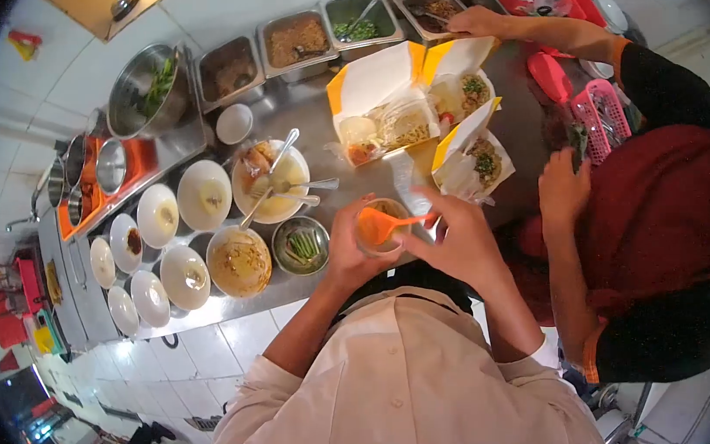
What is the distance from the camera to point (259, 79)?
0.476m

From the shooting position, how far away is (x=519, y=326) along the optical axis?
284mm

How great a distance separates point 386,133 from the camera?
548 mm

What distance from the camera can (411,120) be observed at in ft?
1.763

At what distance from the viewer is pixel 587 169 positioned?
0.303 metres

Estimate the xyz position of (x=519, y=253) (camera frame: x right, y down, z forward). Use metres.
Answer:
(0.394, 0.079, 0.554)

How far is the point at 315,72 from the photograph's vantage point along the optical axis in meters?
0.566

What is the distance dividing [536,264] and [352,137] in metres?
0.532

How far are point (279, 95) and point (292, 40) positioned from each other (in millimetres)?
155

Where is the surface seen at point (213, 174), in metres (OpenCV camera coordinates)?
(-0.337, -0.109, 0.567)

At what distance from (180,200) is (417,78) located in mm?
621

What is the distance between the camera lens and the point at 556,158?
348 mm

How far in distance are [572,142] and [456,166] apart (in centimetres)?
35.5

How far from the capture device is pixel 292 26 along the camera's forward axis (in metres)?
0.508

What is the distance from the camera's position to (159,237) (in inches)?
22.47

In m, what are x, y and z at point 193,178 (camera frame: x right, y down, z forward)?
(-0.399, -0.104, 0.566)
